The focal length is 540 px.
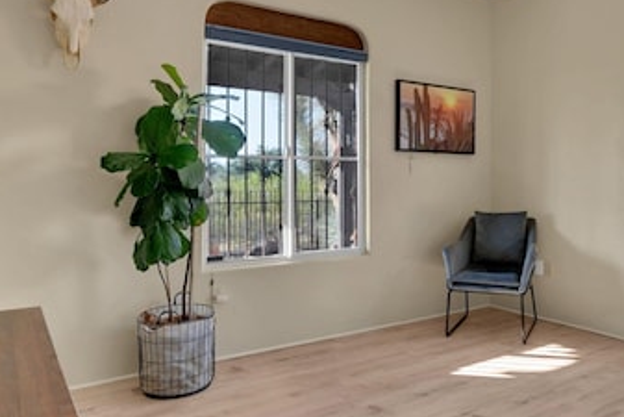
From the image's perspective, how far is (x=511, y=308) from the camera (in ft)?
15.2

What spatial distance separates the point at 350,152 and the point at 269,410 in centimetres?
203

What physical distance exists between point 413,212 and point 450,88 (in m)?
1.13

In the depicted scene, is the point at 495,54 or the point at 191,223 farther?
the point at 495,54

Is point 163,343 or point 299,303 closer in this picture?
point 163,343

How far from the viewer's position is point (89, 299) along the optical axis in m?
3.33

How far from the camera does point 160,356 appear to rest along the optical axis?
3.08 metres

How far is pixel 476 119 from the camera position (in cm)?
468

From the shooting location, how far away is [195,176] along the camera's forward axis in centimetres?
301

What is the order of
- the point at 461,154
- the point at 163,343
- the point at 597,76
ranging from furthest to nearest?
the point at 461,154 → the point at 597,76 → the point at 163,343

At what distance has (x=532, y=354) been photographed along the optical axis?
11.3 ft

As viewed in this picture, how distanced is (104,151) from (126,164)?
1.20 feet

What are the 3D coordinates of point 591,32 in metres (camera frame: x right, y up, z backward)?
(2.14, 1.35, -3.76)

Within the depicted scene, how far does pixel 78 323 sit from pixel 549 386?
2.63 m

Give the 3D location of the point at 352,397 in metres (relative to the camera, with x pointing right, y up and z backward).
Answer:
(0.24, -1.00, -2.96)

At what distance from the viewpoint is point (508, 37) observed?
4.53 meters

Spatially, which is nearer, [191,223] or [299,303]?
[191,223]

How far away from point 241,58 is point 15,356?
7.93 feet

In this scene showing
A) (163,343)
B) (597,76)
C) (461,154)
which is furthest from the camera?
(461,154)

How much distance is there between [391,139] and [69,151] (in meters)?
2.18

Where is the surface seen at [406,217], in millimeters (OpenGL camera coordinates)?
(785, -73, -4352)

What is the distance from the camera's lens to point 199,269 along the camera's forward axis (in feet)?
11.8

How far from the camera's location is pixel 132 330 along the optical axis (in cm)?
345
